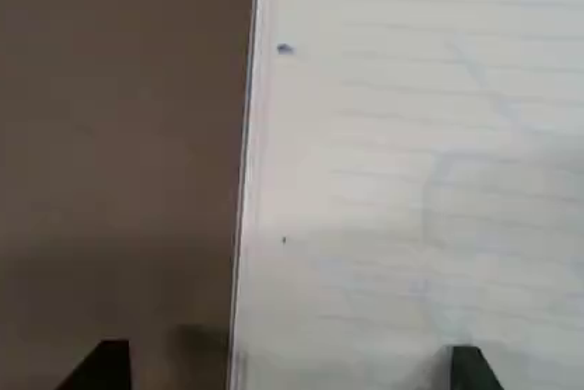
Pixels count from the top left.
Move the jaws to point at the notebook: how far each way? No need to be exact. 6cm right; 6cm up
i need the depth for the notebook
No need to be exact. 14cm
